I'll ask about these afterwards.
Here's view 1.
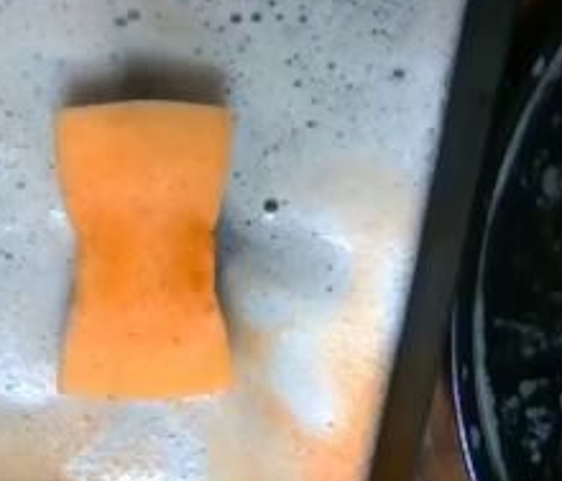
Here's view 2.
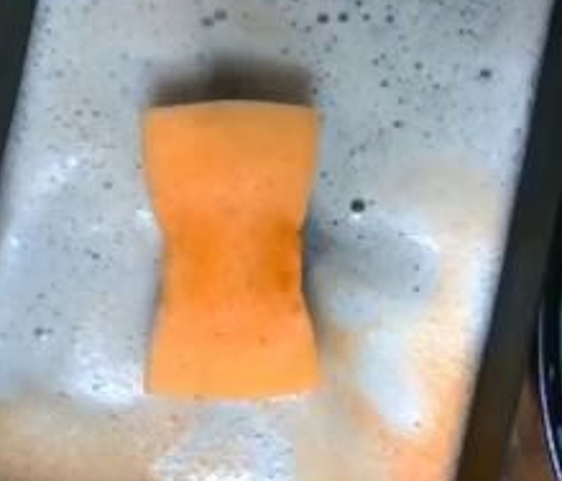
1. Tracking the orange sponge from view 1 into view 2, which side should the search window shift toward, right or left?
right
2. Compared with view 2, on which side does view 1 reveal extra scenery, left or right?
right
